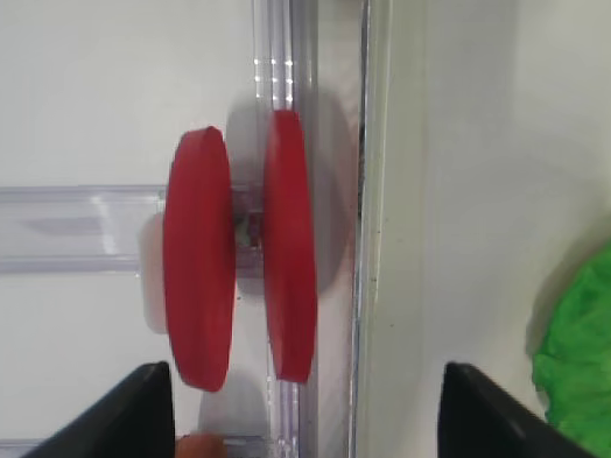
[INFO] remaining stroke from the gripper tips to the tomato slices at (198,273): 3.1 centimetres
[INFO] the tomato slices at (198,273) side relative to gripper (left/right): Left
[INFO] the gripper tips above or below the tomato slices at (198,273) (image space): Below
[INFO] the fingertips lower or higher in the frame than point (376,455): Higher
